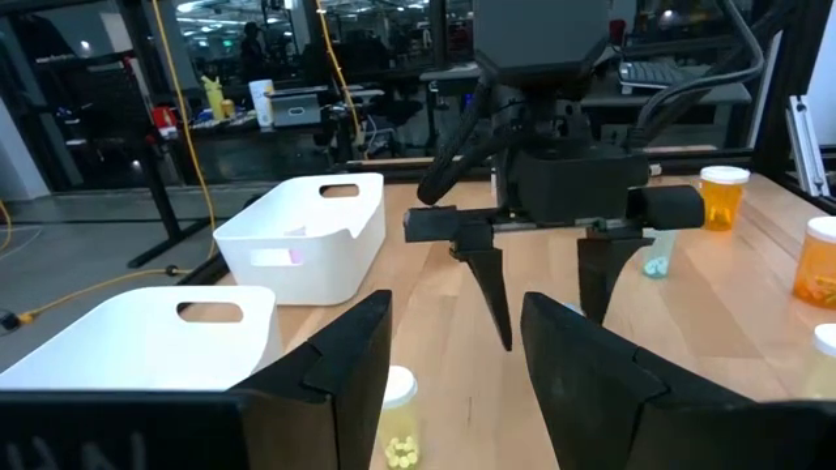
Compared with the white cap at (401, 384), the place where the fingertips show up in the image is higher.
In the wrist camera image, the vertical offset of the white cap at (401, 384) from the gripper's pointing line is 10.7 centimetres down.
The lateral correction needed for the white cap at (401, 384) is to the left.
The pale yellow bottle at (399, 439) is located 18.2 centimetres from the end effector's fingertips.
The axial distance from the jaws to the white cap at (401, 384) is 10.5 centimetres.
